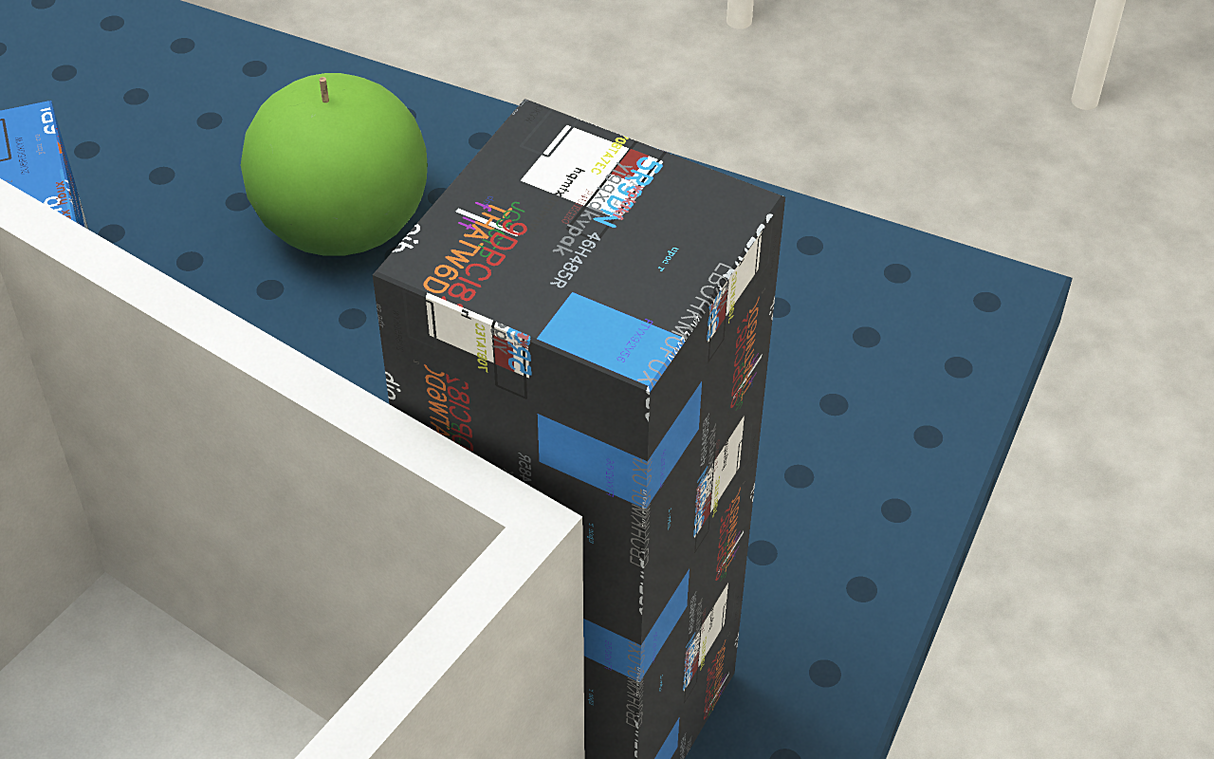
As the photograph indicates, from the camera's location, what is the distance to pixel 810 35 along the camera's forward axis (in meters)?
2.062

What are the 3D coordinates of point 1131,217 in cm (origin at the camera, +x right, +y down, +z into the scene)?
(52.1, -16.1, 188.5)

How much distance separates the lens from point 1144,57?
204.1 cm

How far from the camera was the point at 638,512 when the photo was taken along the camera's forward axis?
443mm

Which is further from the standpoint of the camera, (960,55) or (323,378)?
(960,55)

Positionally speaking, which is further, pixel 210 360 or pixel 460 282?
pixel 210 360

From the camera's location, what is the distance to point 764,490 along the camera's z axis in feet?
2.157

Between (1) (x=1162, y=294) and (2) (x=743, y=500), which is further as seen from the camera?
(1) (x=1162, y=294)

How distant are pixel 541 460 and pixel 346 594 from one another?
0.099m

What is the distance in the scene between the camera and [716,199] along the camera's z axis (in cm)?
44.5

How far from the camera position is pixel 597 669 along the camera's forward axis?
0.506 meters

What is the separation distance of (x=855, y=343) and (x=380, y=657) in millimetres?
246

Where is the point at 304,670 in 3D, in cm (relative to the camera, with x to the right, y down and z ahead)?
(-9.2, 8.9, 57.8)

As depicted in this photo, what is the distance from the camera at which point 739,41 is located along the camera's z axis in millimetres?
2055

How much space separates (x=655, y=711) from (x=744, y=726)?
0.077 metres

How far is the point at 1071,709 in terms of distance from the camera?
1.526m

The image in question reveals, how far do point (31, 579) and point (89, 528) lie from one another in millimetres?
25

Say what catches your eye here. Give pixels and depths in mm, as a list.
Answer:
- box [605, 387]: 415 mm
